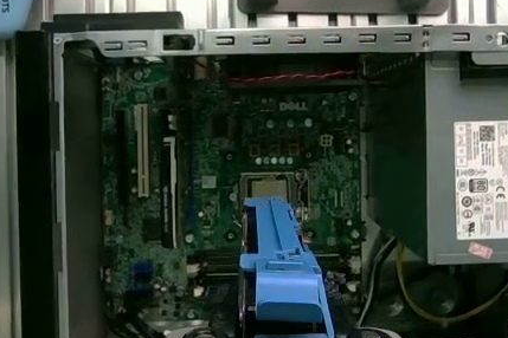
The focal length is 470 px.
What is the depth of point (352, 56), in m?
0.320
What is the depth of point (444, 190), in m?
0.305
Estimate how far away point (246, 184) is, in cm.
43.8
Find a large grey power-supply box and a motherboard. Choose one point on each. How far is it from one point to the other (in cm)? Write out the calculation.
Large grey power-supply box: pixel (457, 137), depth ~ 30.6 cm
Motherboard: pixel (199, 141), depth ~ 44.3 cm
Offset in the image plane ~ 18.3 cm
Depth offset = 44.3 - 30.6 = 13.7 cm
Straight-line distance = sqrt(offset in the image plane**2 + depth offset**2) = sqrt(18.3**2 + 13.7**2) = 22.9 cm
